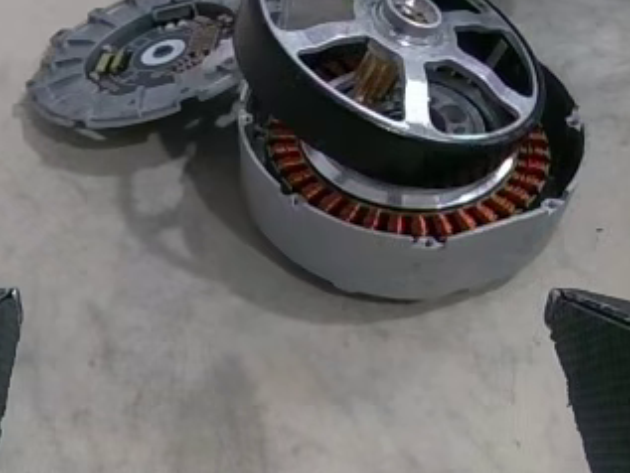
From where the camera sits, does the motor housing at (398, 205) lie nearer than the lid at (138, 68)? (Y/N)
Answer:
Y.
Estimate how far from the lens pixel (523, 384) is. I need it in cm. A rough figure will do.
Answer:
19 cm.
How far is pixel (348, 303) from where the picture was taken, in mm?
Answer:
201 mm.
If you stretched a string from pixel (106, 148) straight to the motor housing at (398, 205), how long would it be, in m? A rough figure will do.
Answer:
0.10 m.
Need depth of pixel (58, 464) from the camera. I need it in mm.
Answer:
169 mm.
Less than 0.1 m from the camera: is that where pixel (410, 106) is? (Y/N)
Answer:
N.
